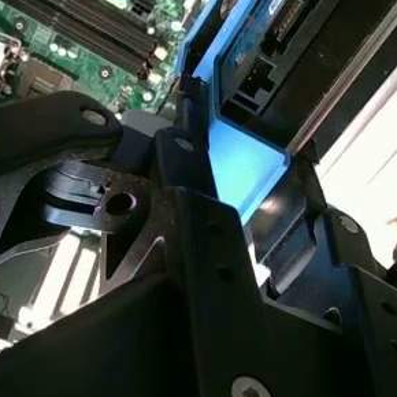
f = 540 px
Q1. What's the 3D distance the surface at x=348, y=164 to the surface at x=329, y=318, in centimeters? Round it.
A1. Straight line: 41 centimeters.

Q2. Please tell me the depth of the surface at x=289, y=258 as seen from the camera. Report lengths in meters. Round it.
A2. Looks like 0.13 meters.

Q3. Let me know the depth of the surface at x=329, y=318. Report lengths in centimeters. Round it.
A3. I'd say 10 centimeters.

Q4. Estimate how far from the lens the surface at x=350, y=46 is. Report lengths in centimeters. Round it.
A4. It's roughly 14 centimeters from the lens.

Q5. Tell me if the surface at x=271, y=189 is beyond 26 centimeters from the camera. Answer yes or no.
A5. no

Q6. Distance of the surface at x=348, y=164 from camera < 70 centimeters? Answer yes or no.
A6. yes

